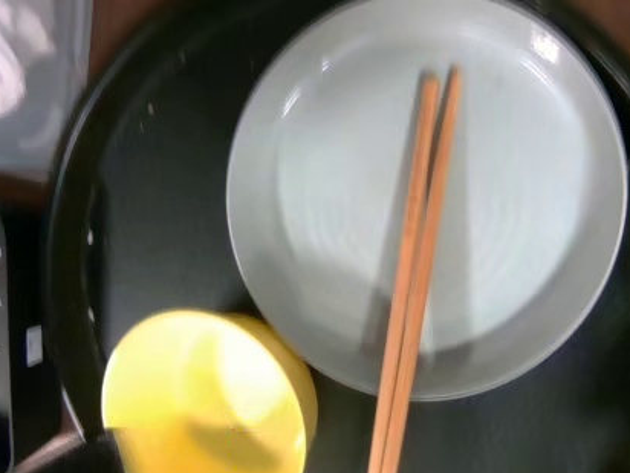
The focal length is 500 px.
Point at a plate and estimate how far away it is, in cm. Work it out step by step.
Position in the image: (320, 153)
Endpoints: (228, 199), (626, 199)
Apparent size = 626 − 228 = 398 px
Physical size ≈ 18.7 cm
Depth = focal length × physical size / apparent size = 500 × 18.7 / 398 = 23.5 cm
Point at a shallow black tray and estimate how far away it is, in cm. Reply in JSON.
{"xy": [506, 449], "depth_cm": 25.3}
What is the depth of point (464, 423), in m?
0.258
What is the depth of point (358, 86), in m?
0.248
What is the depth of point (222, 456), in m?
0.297
